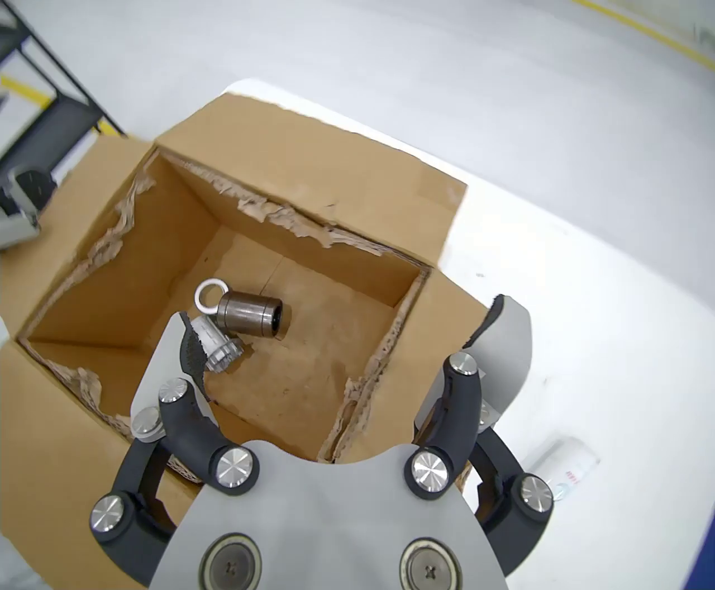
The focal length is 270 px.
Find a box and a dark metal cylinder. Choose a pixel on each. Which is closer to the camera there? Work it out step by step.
Box: at (269, 199), depth ≈ 24.7 cm
Dark metal cylinder: at (242, 312), depth ≈ 32.7 cm
Comparison: 24.7 < 32.7
Answer: box
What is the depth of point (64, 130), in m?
0.906
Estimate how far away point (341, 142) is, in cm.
27.1
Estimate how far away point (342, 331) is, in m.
0.361
